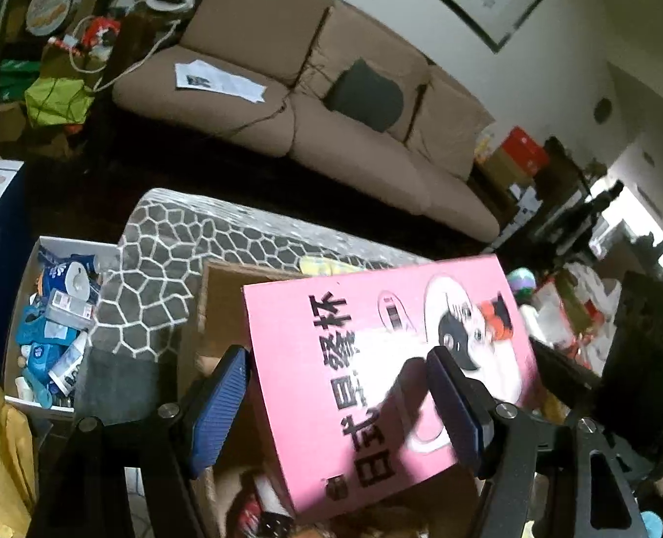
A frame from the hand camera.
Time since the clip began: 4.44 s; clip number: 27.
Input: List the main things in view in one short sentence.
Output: In view are a pink box, an open cardboard box, a grey patterned cover, a box of blue and white items, and a brown sofa with cushions and a paper on it.
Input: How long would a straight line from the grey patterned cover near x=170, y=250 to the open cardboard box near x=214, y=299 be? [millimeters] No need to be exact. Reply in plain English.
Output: roughly 187 mm
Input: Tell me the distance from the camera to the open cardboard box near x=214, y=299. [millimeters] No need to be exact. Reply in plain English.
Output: The depth is 224 mm.
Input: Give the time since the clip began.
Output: 4.44 s
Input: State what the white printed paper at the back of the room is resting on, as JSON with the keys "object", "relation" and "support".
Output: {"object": "white printed paper", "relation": "on", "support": "brown sofa"}
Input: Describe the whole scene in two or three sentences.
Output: A two-jawed gripper is at a pink box with dark Chinese characters and a cartoon animal on it, above an open cardboard box. Nearby are a grey cover with a white net-like pattern and a box of blue and white bottles and packages. A brown sofa stands behind, with assorted clutter on both sides of the room.
